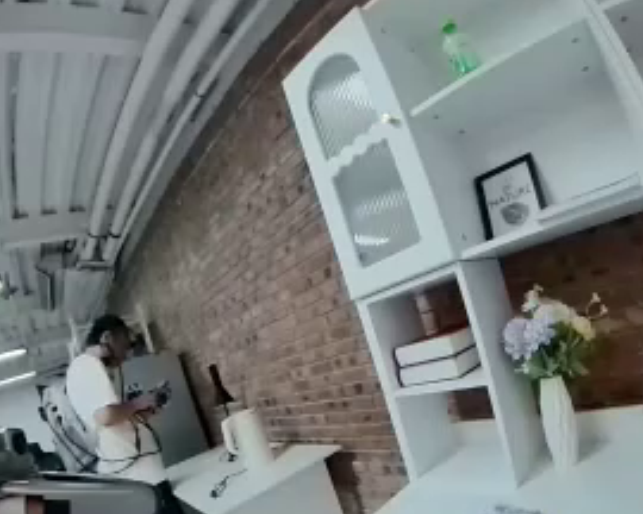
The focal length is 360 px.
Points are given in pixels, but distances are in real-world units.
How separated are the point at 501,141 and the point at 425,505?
893 millimetres

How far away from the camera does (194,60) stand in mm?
1564

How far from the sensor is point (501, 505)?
0.52 meters

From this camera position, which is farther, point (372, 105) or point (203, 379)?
point (203, 379)

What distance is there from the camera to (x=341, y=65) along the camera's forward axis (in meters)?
0.89

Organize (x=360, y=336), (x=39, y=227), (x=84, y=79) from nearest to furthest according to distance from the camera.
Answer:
(x=360, y=336) → (x=84, y=79) → (x=39, y=227)

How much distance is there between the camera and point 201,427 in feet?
7.88

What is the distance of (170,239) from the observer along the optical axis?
2.56m

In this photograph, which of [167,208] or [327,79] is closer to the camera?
[327,79]

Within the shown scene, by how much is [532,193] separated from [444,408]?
62.5 cm

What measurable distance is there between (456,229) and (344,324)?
73.2 centimetres

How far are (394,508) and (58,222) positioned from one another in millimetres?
3437

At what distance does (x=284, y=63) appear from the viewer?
1541 mm

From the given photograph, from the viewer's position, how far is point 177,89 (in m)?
1.69

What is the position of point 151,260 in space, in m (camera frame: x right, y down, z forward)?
(-1.390, -0.016, 2.896)

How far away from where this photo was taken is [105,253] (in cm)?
304.2

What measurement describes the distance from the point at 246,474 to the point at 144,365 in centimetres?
143.2

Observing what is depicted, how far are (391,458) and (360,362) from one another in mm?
397

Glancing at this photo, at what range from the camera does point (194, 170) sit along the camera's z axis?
2203 mm

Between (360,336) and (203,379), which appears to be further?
(203,379)

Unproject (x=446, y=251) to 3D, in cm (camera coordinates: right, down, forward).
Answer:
(24.5, -1.8, 69.9)

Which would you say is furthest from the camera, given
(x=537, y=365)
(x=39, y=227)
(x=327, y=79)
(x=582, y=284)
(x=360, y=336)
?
(x=39, y=227)

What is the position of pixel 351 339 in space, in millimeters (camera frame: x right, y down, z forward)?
(112, 308, 1341)
